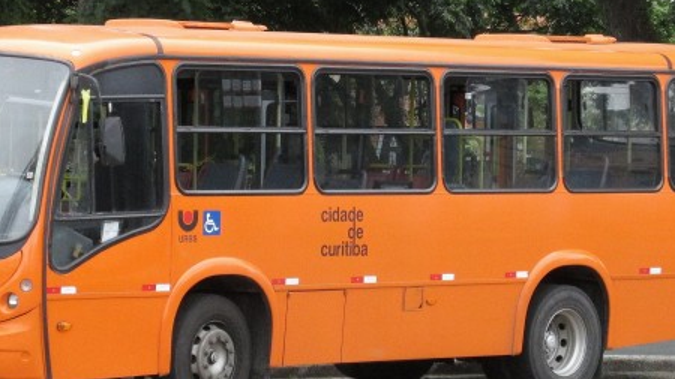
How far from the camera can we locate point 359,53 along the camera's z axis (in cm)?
1658

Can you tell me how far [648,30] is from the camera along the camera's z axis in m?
26.8

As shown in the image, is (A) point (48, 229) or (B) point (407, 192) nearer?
(A) point (48, 229)

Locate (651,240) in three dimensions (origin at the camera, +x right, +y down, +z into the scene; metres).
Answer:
(2.78, 0.45, 18.58)

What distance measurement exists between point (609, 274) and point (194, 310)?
4626 mm

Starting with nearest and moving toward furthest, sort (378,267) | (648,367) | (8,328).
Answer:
(8,328) → (378,267) → (648,367)

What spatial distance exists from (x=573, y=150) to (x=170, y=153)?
14.7 ft

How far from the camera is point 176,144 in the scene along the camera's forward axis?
1508 cm

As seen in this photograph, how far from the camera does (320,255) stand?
52.6 feet

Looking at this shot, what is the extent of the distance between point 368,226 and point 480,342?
1.56 metres

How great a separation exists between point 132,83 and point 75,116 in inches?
26.4

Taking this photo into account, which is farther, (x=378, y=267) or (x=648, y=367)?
(x=648, y=367)

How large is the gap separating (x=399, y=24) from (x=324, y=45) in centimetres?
1832

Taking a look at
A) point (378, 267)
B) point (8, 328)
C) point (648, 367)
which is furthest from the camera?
point (648, 367)

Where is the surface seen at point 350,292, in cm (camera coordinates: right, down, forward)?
(10, 80, 1625)

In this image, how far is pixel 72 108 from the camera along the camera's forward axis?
1438 centimetres

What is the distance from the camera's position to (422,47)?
17.2m

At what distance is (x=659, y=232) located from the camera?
733 inches

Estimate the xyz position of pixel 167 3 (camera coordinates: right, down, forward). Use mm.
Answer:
(-2124, -2321, 25993)

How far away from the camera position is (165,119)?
1503 centimetres

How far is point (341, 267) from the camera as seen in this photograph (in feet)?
53.1

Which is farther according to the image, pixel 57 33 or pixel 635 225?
pixel 635 225

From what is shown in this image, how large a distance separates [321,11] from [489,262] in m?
16.5
